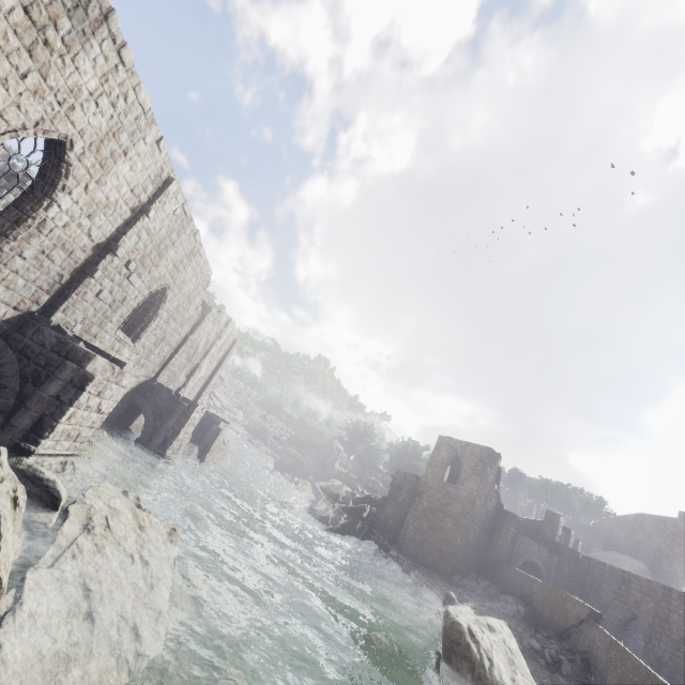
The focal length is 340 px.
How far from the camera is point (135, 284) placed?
1405 cm

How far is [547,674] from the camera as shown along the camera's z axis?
57.5 ft

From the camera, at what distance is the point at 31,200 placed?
8.99 meters

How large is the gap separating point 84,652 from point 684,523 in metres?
74.8

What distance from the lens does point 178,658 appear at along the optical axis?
7918 mm

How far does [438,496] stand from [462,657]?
1985 cm

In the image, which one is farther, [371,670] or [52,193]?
[371,670]

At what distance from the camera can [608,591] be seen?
27.9 m

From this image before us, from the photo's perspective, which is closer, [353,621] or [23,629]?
[23,629]

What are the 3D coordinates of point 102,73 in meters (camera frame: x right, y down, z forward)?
(-6.10, -6.83, 8.70)

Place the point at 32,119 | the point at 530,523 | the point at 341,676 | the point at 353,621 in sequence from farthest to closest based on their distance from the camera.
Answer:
1. the point at 530,523
2. the point at 353,621
3. the point at 341,676
4. the point at 32,119

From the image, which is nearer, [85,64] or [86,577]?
[86,577]

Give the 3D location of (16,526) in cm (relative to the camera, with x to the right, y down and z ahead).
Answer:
(-544, 306, 572)

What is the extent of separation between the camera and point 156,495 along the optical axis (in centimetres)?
1515

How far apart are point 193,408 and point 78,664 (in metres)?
14.3

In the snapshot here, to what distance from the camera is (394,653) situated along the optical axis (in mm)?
12523

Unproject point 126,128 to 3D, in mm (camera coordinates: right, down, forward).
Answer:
(-6366, -6303, 10109)

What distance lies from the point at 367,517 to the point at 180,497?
26674mm

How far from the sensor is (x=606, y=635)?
18359mm

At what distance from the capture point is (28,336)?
10086 millimetres

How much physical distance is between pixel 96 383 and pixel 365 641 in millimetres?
13302

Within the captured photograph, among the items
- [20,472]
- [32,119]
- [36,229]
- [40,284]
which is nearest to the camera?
[32,119]

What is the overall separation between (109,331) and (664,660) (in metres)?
39.1
